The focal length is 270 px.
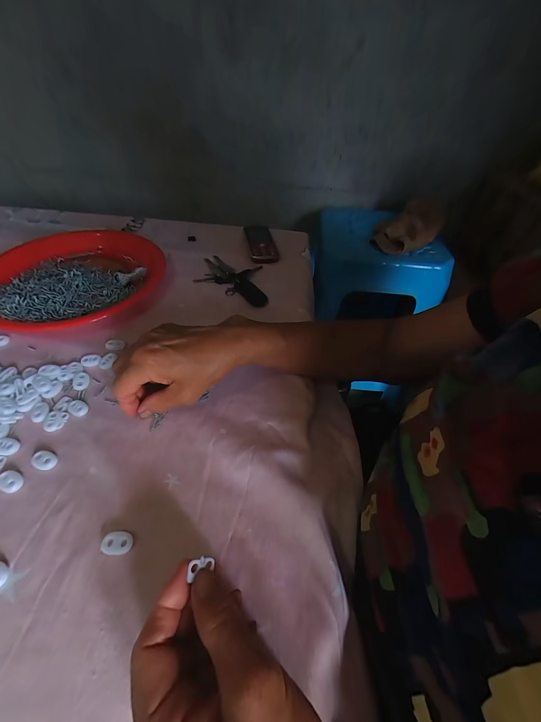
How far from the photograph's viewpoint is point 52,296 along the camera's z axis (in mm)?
384

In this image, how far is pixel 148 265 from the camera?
1.529ft

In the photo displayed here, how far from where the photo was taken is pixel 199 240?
537mm

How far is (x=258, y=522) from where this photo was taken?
0.230 meters

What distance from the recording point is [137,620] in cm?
18.8

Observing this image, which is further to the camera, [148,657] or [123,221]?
[123,221]

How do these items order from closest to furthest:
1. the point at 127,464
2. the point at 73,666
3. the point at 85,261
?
the point at 73,666
the point at 127,464
the point at 85,261

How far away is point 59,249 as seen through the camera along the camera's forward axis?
0.472 m

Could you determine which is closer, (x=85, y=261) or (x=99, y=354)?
(x=99, y=354)

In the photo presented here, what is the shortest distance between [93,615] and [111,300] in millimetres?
357

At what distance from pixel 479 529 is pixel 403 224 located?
25.42 inches

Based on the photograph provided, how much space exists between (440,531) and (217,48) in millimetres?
795

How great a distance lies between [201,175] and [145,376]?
80.4 centimetres

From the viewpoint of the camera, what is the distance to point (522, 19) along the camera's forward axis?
0.565 meters

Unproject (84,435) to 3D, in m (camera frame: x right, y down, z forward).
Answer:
(-0.186, 0.074, 0.273)

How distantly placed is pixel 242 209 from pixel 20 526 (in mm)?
914

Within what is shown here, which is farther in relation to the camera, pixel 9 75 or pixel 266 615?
pixel 9 75

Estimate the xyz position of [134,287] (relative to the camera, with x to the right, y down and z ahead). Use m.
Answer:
(-0.215, -0.115, 0.432)

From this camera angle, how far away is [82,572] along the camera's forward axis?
0.205 m

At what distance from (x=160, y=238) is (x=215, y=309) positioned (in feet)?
0.803

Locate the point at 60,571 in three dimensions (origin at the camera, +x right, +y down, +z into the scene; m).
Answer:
(-0.158, 0.158, 0.205)

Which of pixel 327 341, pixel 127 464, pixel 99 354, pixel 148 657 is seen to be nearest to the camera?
pixel 148 657

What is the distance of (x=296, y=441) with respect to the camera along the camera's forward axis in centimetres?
28.1
